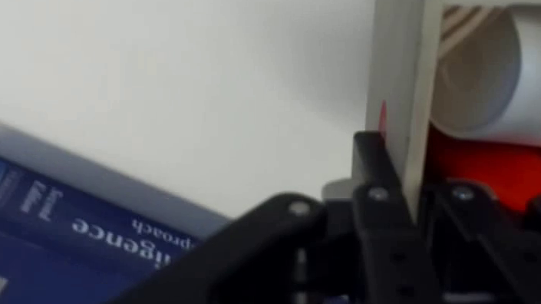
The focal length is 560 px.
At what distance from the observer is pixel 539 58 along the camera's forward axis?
130 mm

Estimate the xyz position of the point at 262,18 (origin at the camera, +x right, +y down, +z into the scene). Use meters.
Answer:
(-0.003, -0.056, 0.232)

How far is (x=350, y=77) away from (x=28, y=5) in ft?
0.45

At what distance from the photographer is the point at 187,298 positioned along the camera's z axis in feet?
0.31

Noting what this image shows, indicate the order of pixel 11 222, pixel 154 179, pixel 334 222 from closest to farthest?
pixel 334 222, pixel 11 222, pixel 154 179

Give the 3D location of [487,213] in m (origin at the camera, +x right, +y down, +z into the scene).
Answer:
(0.046, 0.013, 0.120)

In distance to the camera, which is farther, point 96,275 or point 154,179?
point 154,179

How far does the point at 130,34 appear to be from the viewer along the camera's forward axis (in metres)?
0.23

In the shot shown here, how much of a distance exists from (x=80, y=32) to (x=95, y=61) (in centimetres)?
1.3

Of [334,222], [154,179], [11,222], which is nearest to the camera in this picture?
[334,222]

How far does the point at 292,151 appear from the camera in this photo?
0.870 ft

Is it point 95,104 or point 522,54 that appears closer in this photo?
point 522,54

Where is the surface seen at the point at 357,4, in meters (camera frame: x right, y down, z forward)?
(0.036, -0.062, 0.232)

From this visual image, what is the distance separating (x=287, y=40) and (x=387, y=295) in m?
0.17

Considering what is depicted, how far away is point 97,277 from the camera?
0.23 meters

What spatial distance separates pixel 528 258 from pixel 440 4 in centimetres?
5.1

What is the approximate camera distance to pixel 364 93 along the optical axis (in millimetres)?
253

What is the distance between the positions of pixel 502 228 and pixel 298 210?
0.131 feet

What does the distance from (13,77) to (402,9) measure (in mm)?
174

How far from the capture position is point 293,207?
0.395 feet

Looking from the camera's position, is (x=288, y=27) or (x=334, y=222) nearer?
(x=334, y=222)

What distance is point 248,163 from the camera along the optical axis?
26.6 centimetres

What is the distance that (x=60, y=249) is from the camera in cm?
22.7
